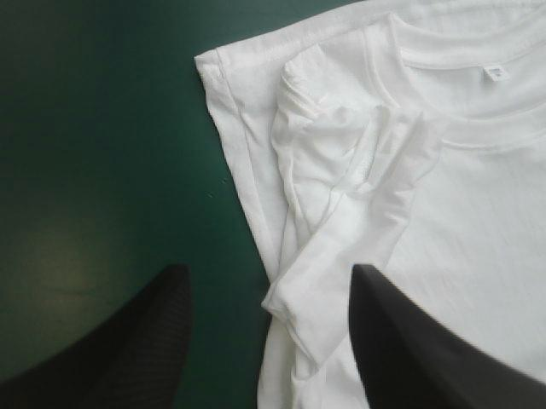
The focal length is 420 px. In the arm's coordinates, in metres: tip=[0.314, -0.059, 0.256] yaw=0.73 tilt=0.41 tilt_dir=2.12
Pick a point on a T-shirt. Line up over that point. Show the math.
T-shirt: pixel (465, 257)
Going straight down, the gripper lands at: (253, 239)
Error right in the picture ≈ 0.149 m
Error up in the picture ≈ -0.018 m
Picture right, in the arm's axes = (cos(yaw), sin(yaw)) = (cos(0.73), sin(0.73)) = (0.745, 0.667)
Picture up, in the arm's axes = (-sin(yaw), cos(yaw)) = (-0.667, 0.745)
Move = error right × picture right + error up × picture up = 0.149 × (0.745, 0.667) + (-0.018) × (-0.667, 0.745) = (0.123, 0.086) m
Goal = tip + move = (0.314, -0.059) + (0.123, 0.086) = (0.437, 0.027) m
Length of the move = √(0.123² + 0.086²) = 0.150 m
Lined up before moving (within 0.02 m)? 0.150 ≥ 0.02, so no
